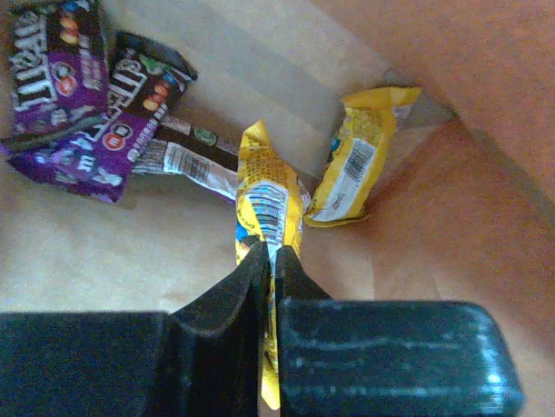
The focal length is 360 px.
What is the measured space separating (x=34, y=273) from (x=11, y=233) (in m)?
0.03

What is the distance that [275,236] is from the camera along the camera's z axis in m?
0.15

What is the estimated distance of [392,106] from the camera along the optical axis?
250mm

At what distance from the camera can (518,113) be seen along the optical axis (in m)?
0.17

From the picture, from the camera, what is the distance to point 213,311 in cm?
7.8

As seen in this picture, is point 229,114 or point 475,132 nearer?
point 475,132

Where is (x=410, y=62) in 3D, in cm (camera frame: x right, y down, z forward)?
(8.3, -9.2, 22.0)

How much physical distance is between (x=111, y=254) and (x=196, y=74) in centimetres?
14.6

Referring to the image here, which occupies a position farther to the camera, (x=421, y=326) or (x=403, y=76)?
(x=403, y=76)

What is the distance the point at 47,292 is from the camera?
194 millimetres

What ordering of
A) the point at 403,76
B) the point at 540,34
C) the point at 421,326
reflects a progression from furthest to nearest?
1. the point at 403,76
2. the point at 540,34
3. the point at 421,326

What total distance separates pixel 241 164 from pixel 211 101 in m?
0.13

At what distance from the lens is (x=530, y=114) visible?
6.26 inches

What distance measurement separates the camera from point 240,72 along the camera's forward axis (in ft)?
0.89

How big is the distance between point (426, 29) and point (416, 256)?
0.448ft

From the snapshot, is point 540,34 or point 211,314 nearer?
point 211,314

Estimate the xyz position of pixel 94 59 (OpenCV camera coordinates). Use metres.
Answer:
(-0.112, -0.091, 0.221)

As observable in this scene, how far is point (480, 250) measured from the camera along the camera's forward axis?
19.5 centimetres

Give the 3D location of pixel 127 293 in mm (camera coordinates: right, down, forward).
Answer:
(-90, 51, 215)

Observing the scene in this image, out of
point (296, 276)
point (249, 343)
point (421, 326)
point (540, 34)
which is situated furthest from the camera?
point (540, 34)

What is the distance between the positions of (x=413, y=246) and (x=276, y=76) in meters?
0.16

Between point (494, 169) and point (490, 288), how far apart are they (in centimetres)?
7.3

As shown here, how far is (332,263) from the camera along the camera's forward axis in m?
0.29
